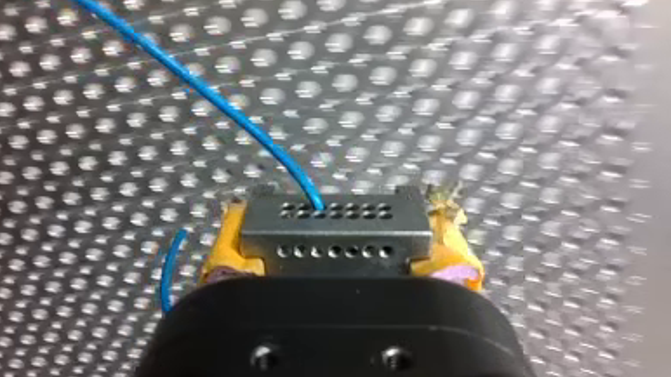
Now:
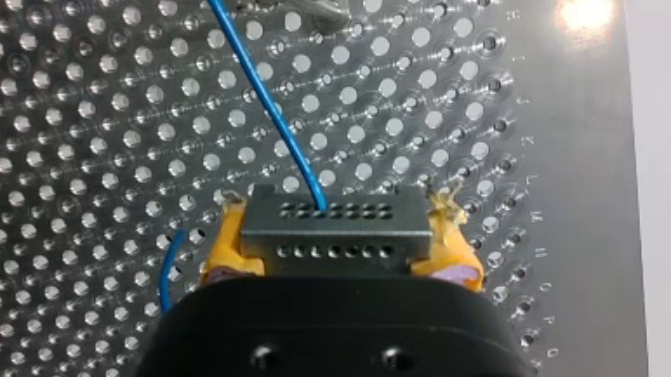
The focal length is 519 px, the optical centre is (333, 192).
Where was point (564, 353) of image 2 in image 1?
[650, 282]
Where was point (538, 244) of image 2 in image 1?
[637, 174]
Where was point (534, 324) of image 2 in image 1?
[623, 253]
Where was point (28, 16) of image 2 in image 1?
out of view
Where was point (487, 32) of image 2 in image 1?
out of view
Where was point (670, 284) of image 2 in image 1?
out of view
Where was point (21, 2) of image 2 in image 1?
out of view
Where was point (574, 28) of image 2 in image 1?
out of view
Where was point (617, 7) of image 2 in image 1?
out of view
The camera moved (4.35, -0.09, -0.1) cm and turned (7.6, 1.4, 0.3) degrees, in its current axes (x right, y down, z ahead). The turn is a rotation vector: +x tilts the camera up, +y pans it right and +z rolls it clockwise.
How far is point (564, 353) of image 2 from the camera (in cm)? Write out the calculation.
Match in image 1: (650, 282)
Lens distortion: small
Corrected for the turn = (650, 282) rotated by (-7.6, -1.4, -0.3) degrees = (643, 351)
Shift in x = 643 - 564 = 79 px
Pixels from centre = 643 - 333 = 310 px
Depth = (focal length * move right - pixels from centre * move ahead) / shift = (519 * 4.35 - 310 * (-0.1)) / 79 = (2257.65 - (-31)) / 79 = 2288.65 / 79 = 29.0 cm
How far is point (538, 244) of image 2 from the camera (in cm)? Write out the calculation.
Match in image 1: (637, 174)
Lens distortion: small
Corrected for the turn = (637, 174) rotated by (-7.6, -1.4, -0.3) degrees = (621, 241)
Shift in x = 621 - 538 = 83 px
Pixels from centre = 621 - 333 = 288 px
Depth = (focal length * move right - pixels from centre * move ahead) / shift = (519 * 4.35 - 288 * (-0.1)) / 83 = (2257.65 - (-28.8)) / 83 = 2286.45 / 83 = 27.5 cm
